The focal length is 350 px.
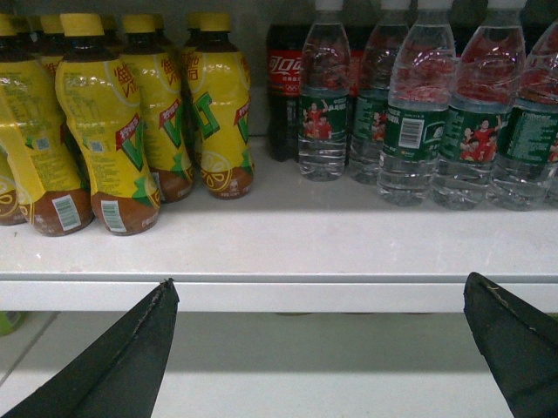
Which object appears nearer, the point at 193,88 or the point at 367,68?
the point at 193,88

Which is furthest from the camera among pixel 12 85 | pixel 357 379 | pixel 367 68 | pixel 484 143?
pixel 357 379

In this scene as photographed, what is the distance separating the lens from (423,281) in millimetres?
320

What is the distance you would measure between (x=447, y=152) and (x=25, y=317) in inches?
27.65

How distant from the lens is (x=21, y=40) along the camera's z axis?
30.9cm

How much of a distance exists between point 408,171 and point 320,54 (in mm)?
170

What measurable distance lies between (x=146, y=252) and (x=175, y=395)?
25.0 centimetres

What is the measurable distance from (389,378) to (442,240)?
24.7 centimetres

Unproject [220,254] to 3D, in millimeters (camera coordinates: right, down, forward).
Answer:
(-64, 37, 342)

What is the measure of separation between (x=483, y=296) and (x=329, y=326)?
511 mm

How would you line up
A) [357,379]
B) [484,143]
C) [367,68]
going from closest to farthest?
[484,143]
[367,68]
[357,379]

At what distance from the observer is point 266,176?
1.630 ft

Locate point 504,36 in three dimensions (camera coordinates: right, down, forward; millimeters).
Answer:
(207, -172, 329)

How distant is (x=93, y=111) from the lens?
29.5 centimetres

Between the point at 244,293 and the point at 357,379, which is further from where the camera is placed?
the point at 357,379

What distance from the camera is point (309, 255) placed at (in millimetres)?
341

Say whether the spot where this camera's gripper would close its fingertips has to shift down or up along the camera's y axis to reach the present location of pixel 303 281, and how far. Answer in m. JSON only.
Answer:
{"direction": "down", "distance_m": 0.036}

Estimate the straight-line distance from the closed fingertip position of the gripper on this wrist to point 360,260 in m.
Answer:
0.243

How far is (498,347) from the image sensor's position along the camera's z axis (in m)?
0.087

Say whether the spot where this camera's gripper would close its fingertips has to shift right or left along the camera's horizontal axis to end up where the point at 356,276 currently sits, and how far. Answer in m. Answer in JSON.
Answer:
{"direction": "right", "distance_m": 0.055}

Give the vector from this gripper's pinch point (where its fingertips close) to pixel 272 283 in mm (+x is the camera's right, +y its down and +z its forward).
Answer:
(-21, 38, 218)

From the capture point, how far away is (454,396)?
473 millimetres

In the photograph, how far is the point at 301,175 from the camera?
0.500 m

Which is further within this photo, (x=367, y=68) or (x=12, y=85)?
(x=367, y=68)

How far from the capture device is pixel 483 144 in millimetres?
365

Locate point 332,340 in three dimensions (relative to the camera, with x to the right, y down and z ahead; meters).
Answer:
(0.073, 0.196, 0.553)

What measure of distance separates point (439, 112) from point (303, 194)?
182 mm
